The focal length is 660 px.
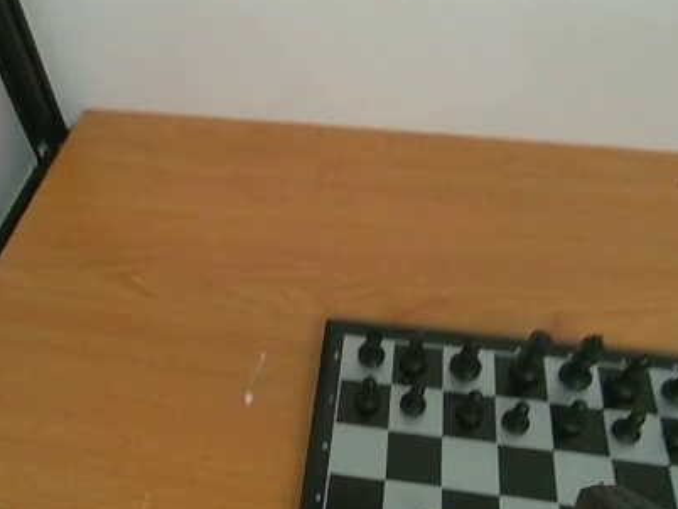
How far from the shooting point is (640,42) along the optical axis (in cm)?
52.7

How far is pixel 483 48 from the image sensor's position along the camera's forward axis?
542 mm

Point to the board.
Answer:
(410, 462)

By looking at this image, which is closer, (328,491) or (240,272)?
(328,491)

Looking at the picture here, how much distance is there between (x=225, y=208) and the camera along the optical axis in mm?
539

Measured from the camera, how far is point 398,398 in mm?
410

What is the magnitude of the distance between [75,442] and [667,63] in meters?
0.51

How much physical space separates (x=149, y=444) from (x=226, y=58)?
1.108ft

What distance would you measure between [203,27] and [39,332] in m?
0.28

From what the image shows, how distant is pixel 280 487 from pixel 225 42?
0.37 m

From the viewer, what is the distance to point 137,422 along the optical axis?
1.337 ft

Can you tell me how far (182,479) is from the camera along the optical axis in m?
0.38

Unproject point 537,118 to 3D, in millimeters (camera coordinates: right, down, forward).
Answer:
(166, -114, 587)

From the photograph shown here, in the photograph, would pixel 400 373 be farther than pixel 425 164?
No

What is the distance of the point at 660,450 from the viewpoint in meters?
0.39

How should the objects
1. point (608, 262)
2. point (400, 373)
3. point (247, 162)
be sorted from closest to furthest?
point (400, 373)
point (608, 262)
point (247, 162)

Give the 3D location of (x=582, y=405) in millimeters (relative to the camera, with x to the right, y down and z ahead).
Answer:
(144, 90, 406)

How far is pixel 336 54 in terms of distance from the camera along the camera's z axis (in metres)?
0.56

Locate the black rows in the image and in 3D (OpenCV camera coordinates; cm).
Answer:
(520, 371), at (11.1, 7.3, 41.9)
